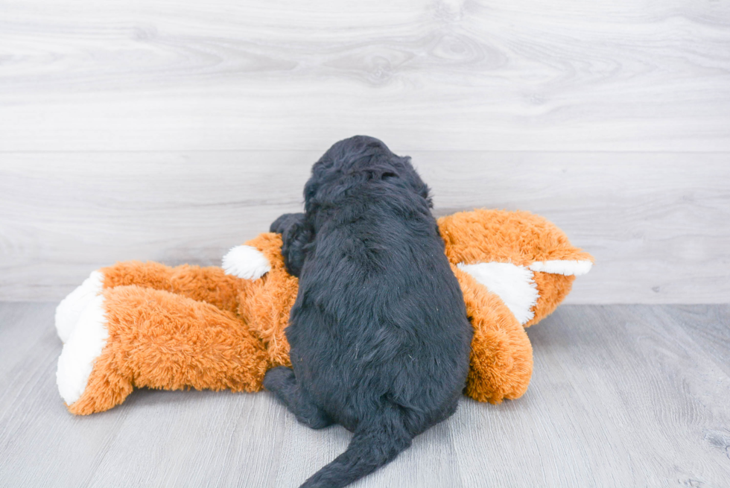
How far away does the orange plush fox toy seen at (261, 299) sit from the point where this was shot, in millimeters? 756 mm.
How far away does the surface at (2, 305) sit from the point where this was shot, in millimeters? 947 mm.
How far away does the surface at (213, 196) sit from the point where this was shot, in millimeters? 899 mm.
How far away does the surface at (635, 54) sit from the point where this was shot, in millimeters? 848 mm.
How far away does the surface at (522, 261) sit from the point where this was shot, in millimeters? 779 mm.
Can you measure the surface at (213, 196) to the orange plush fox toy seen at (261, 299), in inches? 8.0 in.
